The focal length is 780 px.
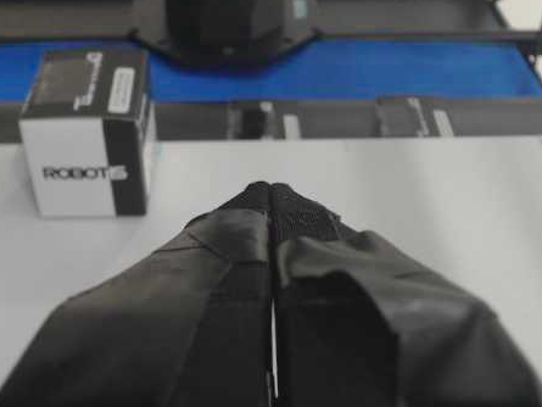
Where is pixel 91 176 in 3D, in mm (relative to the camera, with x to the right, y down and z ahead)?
(-77, -12, 333)

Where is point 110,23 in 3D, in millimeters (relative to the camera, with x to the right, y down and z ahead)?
(-172, -192, 826)

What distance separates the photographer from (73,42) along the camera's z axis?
2.600ft

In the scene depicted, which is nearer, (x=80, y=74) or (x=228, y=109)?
(x=80, y=74)

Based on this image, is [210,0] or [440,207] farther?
[210,0]

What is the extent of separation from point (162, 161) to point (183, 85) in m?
0.381

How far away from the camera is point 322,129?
0.565 meters

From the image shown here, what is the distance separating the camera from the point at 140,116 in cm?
32.2

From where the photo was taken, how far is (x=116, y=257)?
32.9cm

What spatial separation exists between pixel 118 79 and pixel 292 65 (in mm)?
469

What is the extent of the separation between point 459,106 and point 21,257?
0.420 m

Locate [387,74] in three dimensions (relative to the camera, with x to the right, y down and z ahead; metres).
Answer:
(0.118, -0.130, 0.778)

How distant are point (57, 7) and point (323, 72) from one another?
0.311 m

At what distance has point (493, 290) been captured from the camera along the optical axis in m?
0.317

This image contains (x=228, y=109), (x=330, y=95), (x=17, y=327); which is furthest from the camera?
(x=330, y=95)

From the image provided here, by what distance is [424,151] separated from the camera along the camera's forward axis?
0.393 meters

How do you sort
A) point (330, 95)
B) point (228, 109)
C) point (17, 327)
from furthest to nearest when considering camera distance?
point (330, 95) → point (228, 109) → point (17, 327)

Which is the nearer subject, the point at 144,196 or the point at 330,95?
the point at 144,196

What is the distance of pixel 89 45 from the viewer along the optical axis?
30.99 inches

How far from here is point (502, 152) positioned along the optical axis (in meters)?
0.393

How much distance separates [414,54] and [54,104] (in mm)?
561

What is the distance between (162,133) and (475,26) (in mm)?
455

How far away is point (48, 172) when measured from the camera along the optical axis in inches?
13.04
